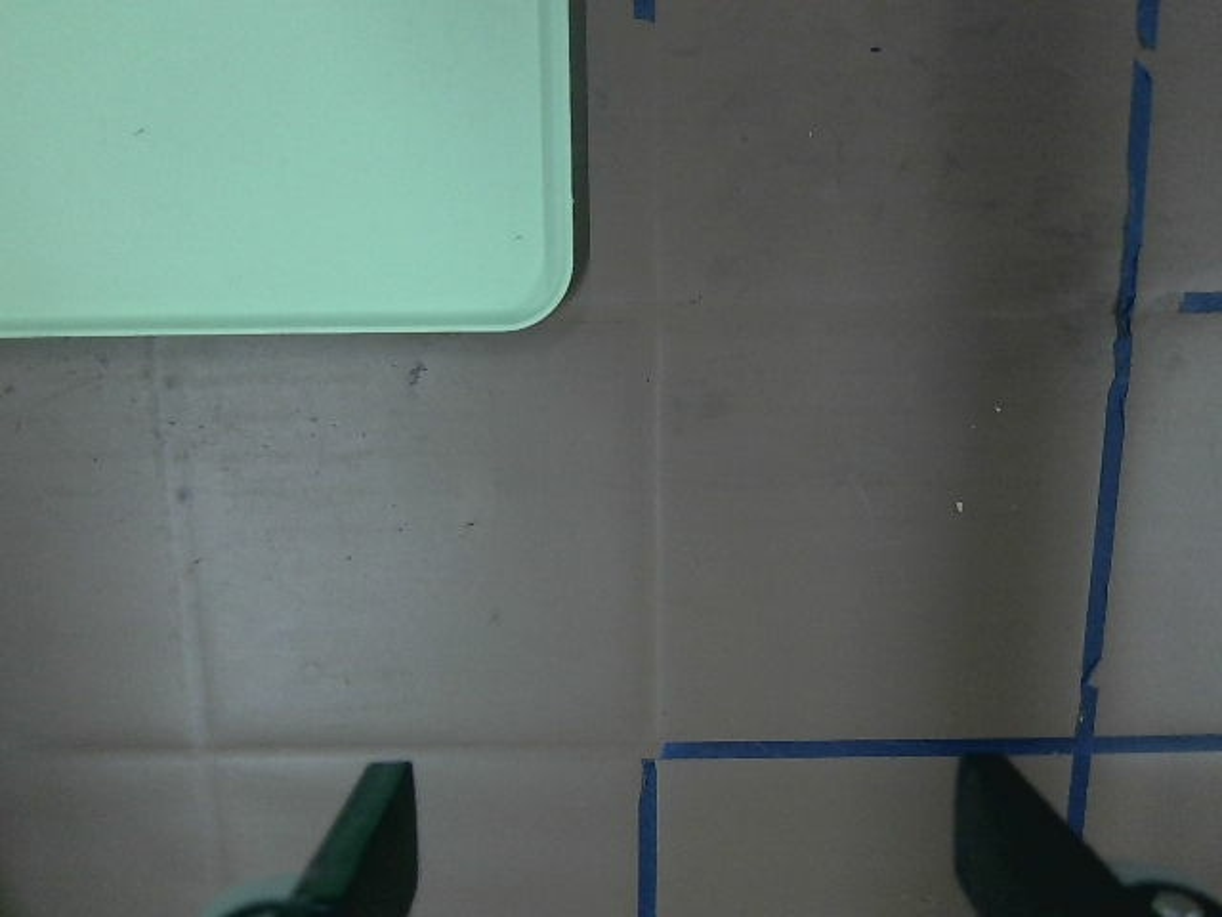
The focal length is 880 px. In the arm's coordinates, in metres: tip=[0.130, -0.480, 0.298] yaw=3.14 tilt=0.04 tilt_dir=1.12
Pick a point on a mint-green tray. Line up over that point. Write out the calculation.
Mint-green tray: pixel (226, 167)
Where the gripper would land: (650, 498)
Error right in the picture: about -0.202 m
Error up in the picture: about 0.167 m
Picture right, in the arm's axes = (cos(yaw), sin(yaw)) = (cos(3.14), sin(3.14)) = (-1.000, 0.002)
Picture up, in the arm's axes = (-sin(yaw), cos(yaw)) = (-0.002, -1.000)
Move = error right * picture right + error up * picture up = -0.202 * (-1.000, 0.002) + 0.167 * (-0.002, -1.000) = (0.202, -0.167) m
Goal = tip + move = (0.130, -0.480) + (0.202, -0.167) = (0.332, -0.647) m
Length of the move = sqrt(0.202^2 + (-0.167)^2) = 0.262 m
Lined up before the move (within 0.02 m)? 0.262 >= 0.02, so no
